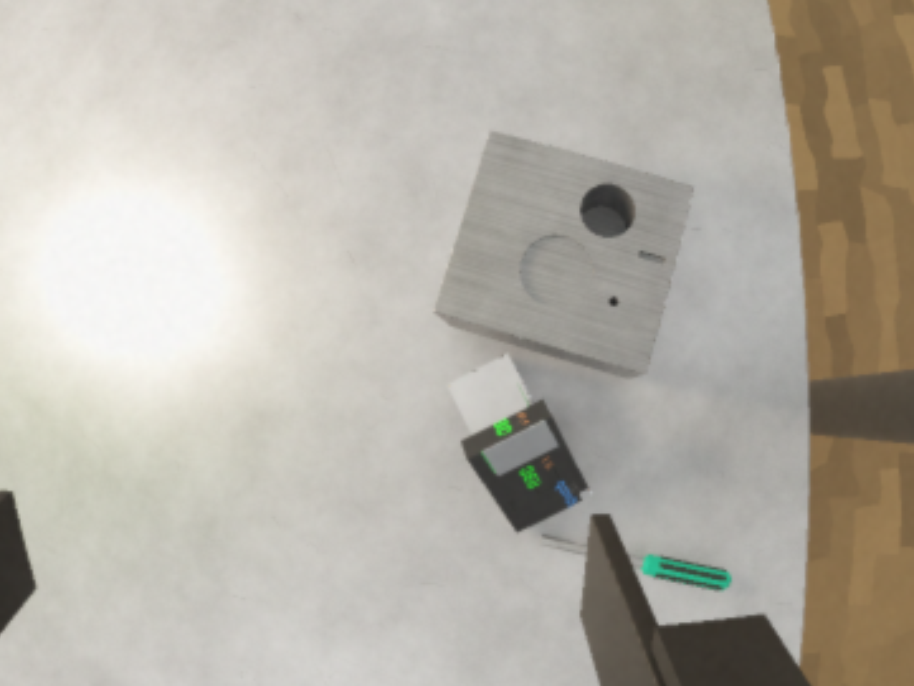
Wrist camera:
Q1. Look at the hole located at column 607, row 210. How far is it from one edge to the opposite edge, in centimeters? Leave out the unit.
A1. 3

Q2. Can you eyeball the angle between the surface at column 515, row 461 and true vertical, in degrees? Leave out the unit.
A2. 47

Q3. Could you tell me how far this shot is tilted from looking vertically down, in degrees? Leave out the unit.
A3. 8

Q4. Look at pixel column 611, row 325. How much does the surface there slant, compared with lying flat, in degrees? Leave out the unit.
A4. 0

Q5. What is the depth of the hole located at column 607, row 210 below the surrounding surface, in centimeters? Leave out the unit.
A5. 5

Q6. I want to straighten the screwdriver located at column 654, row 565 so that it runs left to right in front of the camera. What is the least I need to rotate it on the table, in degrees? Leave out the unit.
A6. 15

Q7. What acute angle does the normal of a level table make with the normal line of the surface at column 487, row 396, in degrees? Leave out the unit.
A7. 0

